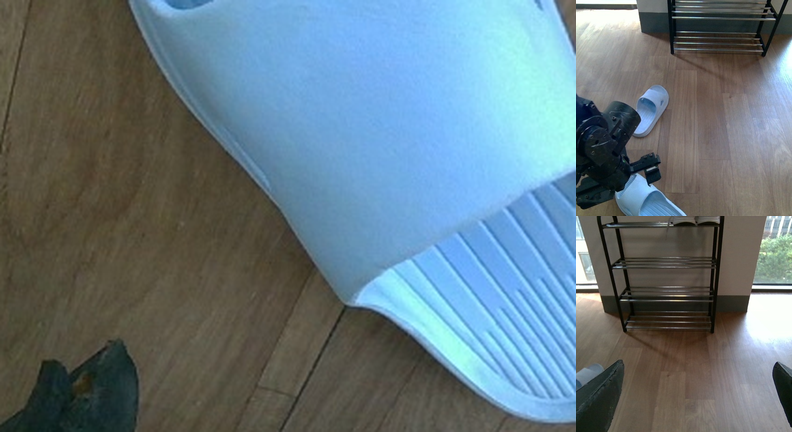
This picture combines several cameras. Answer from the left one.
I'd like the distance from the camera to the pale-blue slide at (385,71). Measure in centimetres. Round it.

16 centimetres.

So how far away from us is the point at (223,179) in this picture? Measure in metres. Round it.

0.24 metres.

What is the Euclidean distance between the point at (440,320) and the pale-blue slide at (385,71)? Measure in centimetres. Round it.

11 centimetres.

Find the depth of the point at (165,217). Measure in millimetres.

252 millimetres.

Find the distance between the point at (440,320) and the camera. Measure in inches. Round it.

10 inches.

